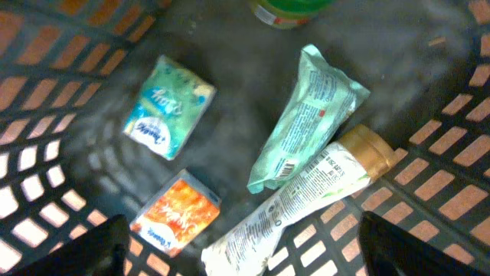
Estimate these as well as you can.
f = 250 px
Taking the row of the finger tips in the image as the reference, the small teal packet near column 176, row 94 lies above it.
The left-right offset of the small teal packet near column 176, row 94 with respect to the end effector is 5.7cm to the left.
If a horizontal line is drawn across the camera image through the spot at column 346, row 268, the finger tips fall above it.
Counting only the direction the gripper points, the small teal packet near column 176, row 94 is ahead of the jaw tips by 12.8cm.
